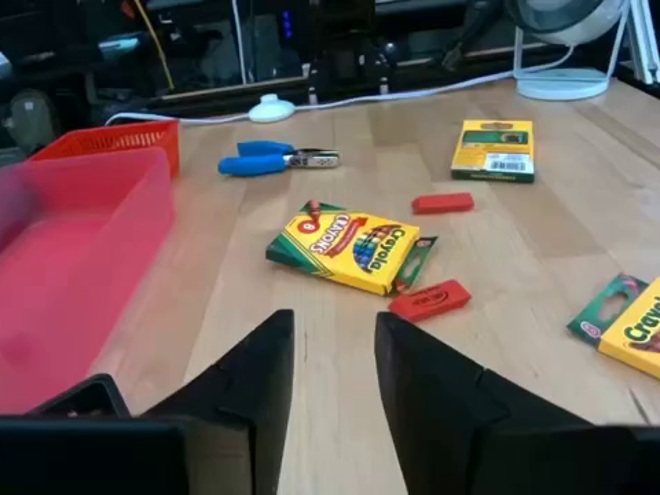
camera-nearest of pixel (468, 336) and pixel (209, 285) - pixel (468, 336)
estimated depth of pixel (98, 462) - 3.4 cm
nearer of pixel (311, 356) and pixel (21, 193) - pixel (311, 356)
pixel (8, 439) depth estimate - 3.3 cm
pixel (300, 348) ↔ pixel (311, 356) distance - 1.0 cm
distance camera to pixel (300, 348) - 28.1 cm
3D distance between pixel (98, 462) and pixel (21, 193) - 51.0 cm
